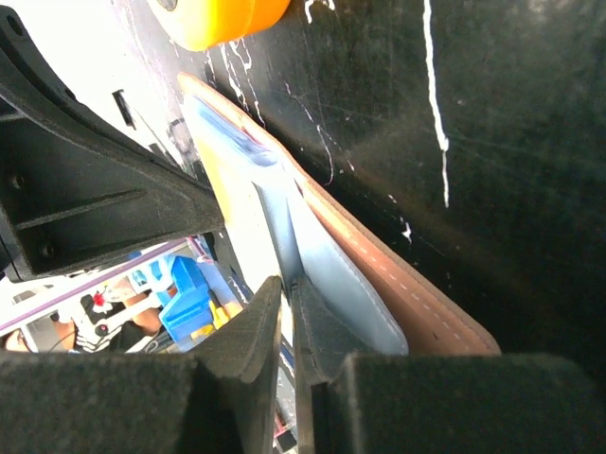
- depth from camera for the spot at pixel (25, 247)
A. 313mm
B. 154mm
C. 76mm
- B
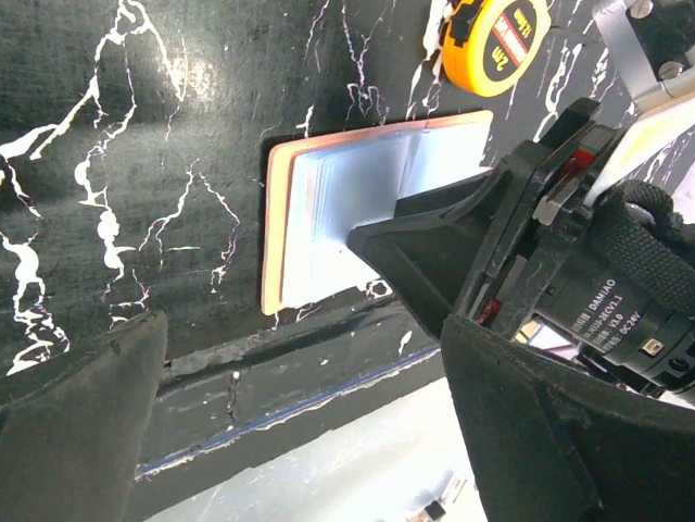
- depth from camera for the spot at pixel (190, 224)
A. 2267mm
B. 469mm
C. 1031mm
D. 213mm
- D
